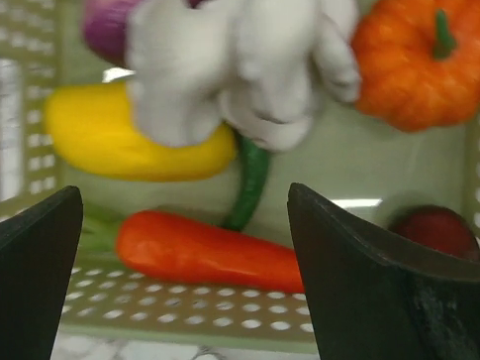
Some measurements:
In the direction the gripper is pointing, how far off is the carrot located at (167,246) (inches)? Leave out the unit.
0.8
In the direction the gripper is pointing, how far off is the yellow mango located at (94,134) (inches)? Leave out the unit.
2.6
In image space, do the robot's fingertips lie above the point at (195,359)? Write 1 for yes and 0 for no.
1
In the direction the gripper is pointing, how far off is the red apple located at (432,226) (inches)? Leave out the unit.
0.9
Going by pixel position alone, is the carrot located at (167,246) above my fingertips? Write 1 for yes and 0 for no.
0
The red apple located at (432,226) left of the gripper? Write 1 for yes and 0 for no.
0
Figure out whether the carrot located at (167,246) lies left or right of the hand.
left
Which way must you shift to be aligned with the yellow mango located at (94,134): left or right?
left
